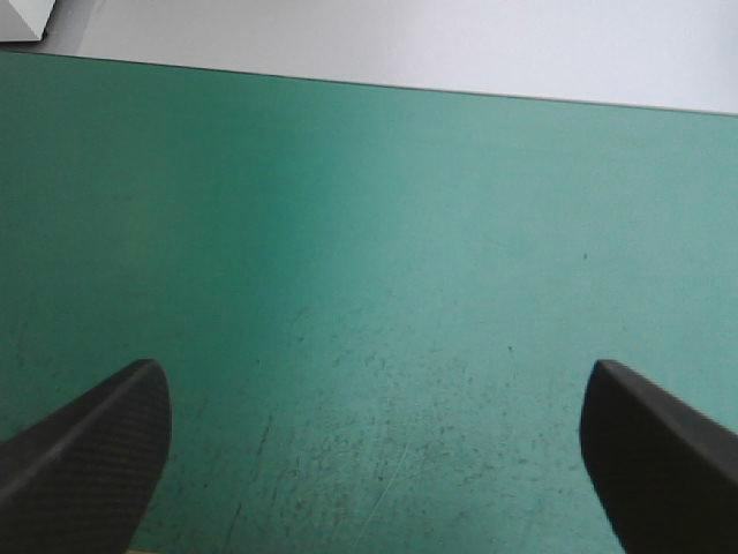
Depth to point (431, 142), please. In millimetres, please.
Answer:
about 468 millimetres
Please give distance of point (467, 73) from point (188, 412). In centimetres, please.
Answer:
about 35.1 centimetres
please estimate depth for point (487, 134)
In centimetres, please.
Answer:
about 46.8 centimetres
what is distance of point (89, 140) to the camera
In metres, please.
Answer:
about 0.494 metres
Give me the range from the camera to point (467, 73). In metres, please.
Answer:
about 0.495 metres
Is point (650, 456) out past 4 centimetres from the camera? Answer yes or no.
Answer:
yes
